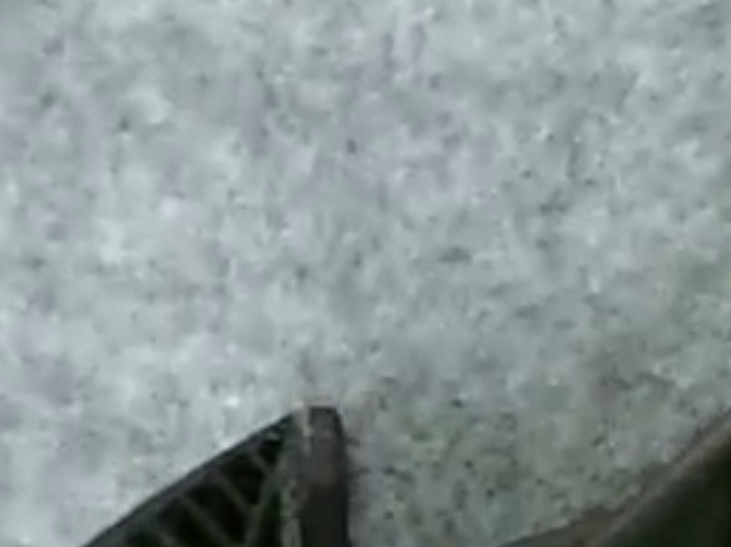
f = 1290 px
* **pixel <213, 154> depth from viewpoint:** 4.6 inches
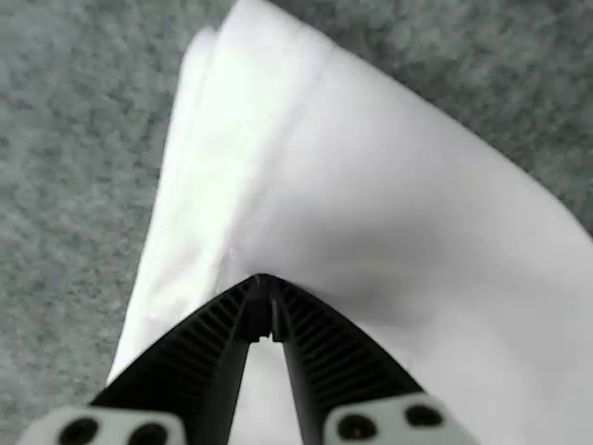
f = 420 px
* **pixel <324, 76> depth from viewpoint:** 3.6 inches
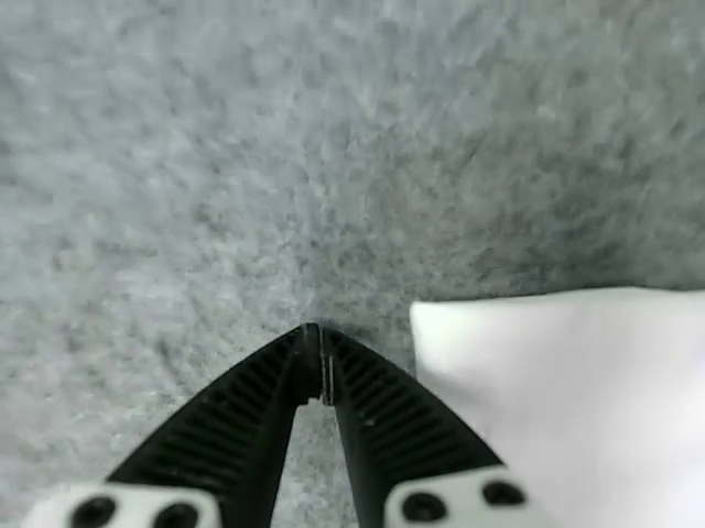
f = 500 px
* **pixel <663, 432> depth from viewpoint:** 5.0 inches
